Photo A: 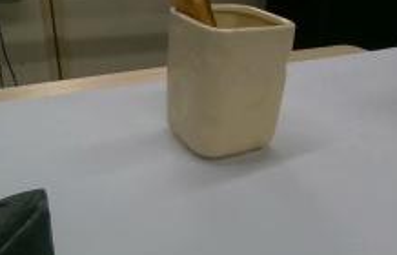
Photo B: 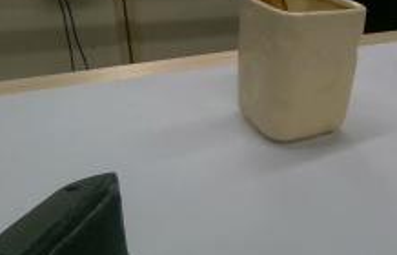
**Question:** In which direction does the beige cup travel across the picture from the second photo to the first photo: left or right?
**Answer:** left

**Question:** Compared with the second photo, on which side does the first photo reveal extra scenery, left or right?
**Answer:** right

